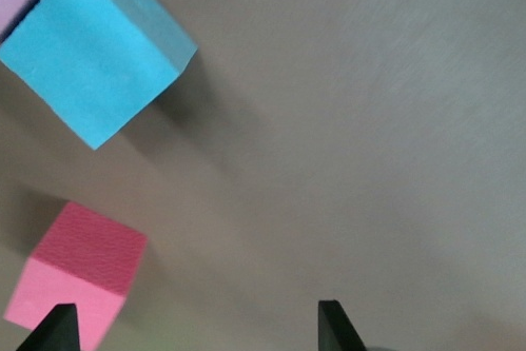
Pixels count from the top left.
The depth at the light blue block at pixel (98, 47) is 17cm.
Aligning the fingers with the light blue block at pixel (98, 47), as seen in the wrist camera, takes a vertical move of 10cm up.
To line the gripper up with the light blue block at pixel (98, 47), it needs to move 4cm to the left.
I need to move sideways to line up with the deep pink block at pixel (83, 264), and the move is 7cm to the left.
